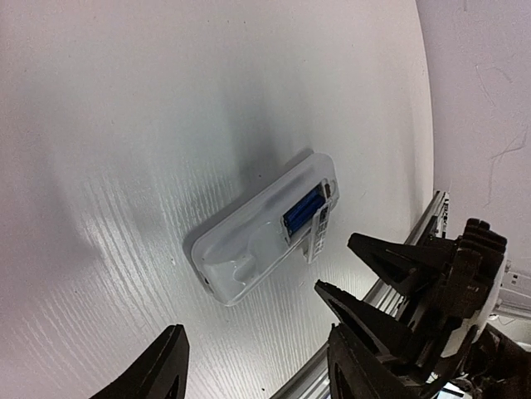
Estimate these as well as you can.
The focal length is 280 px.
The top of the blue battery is 2.2 centimetres above the work surface.
